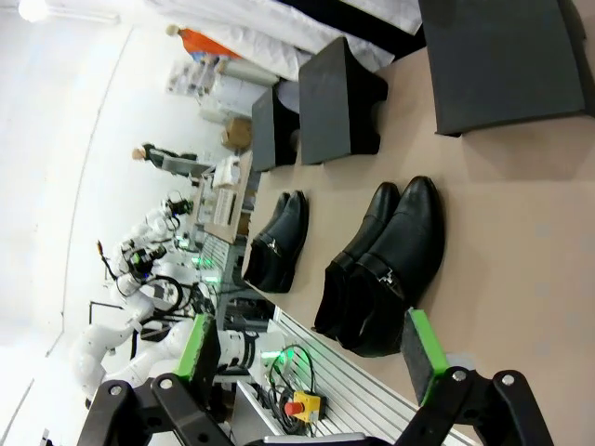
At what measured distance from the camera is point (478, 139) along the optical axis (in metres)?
0.409

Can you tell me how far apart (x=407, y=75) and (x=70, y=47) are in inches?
244.01

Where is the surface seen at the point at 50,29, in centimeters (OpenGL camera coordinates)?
(-439.3, 355.7, -401.4)

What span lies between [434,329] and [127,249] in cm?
102.9

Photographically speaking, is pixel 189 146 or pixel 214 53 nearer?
pixel 214 53

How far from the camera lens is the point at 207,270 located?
2.290 meters

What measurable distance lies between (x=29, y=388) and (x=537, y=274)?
14.863 ft

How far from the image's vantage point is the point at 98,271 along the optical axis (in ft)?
14.895

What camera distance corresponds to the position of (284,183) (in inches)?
40.62

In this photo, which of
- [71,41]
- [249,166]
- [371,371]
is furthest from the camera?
[71,41]

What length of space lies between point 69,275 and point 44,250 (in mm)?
577

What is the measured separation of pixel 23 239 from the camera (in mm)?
4002

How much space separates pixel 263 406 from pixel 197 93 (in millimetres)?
5026

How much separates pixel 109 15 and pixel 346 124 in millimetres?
6246

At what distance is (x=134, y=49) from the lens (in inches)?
186.57

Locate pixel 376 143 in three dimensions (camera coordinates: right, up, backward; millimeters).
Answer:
(151, 165, -621)

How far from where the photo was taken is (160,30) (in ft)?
16.121

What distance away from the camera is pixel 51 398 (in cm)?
270.5

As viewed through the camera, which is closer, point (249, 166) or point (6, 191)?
point (249, 166)

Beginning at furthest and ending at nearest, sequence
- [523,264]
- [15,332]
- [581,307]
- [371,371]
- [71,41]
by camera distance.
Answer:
[71,41], [15,332], [371,371], [523,264], [581,307]

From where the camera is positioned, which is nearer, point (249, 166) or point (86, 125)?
point (249, 166)

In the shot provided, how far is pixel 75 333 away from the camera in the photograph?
14.213ft

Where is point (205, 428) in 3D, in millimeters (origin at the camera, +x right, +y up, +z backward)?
(-24, -53, -76)
